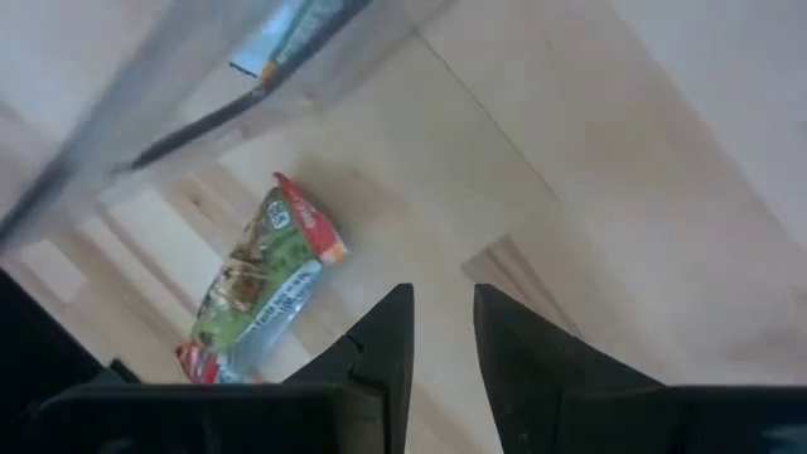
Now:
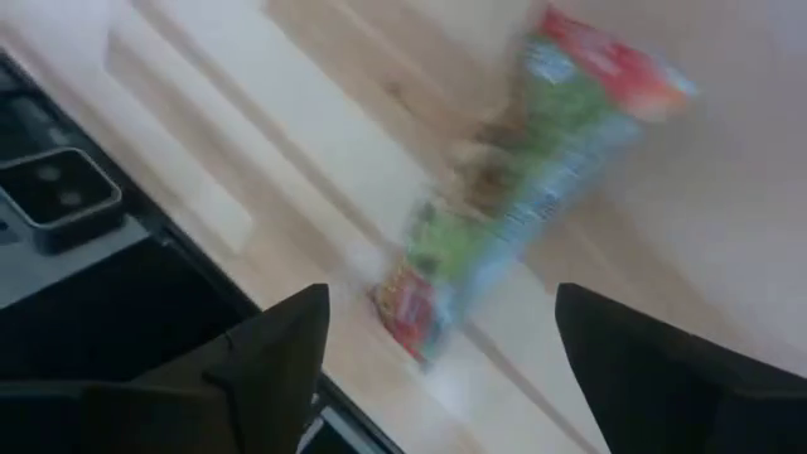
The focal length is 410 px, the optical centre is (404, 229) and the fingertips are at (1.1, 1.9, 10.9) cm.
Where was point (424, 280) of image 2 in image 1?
[203, 347]
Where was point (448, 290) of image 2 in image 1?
[223, 355]
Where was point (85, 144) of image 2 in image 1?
out of view
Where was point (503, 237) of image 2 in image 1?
[259, 321]
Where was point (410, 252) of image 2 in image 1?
[193, 327]
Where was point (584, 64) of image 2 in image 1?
[297, 219]
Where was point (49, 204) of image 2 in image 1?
out of view
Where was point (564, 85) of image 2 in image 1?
[282, 230]
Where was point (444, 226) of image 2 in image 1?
[216, 311]
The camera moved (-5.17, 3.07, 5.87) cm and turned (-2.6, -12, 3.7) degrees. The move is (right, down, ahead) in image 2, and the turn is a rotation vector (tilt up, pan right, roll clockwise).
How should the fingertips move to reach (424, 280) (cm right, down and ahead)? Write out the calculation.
In image 1: (203, 347)
Lens distortion: small
Without the rotation = (203, 347) rotated by (2.6, 12, -3.7) degrees = (309, 328)
Parallax in x = 309 - 424 = -115 px
Pixels from centre = 309 - 404 = -95 px
Depth = (focal length * move right - pixels from centre * move ahead) / parallax = (410 * (-5.17) - (-95) * 5.87) / (-115) = (-2119.7 - (-557.65)) / (-115) = -1562.05 / (-115) = 13.6 cm
Right of the camera = (x - centre x) * depth / focal length = (424 - 404) * 13.6 / 410 = 0.7 cm
Down from the camera = (y - centre y) * depth / focal length = (280 - 229) * 13.6 / 410 = 1.7 cm
Offset = (right, down, depth) - fingertips = (0.7, 1.7, 13.6) - (1.1, 1.9, 10.9) = (-0.4, -0.2, 2.7) cm
Between the fingers? no
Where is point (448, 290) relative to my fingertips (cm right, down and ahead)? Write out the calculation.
In image 1: (223, 355)
Lens distortion: small
Without the rotation = (223, 355) rotated by (2.6, 12, -3.7) degrees = (327, 335)
Parallax in x = 327 - 448 = -121 px
Pixels from centre = 327 - 404 = -77 px
Depth = (focal length * move right - pixels from centre * move ahead) / parallax = (410 * (-5.17) - (-77) * 5.87) / (-121) = (-2119.7 - (-451.99)) / (-121) = -1667.71 / (-121) = 13.8 cm
Right of the camera = (x - centre x) * depth / focal length = (448 - 404) * 13.8 / 410 = 1.5 cm
Down from the camera = (y - centre y) * depth / focal length = (290 - 229) * 13.8 / 410 = 2.1 cm
Offset = (right, down, depth) - fingertips = (1.5, 2.1, 13.8) - (1.1, 1.9, 10.9) = (0.4, 0.2, 2.9) cm
Between the fingers? no
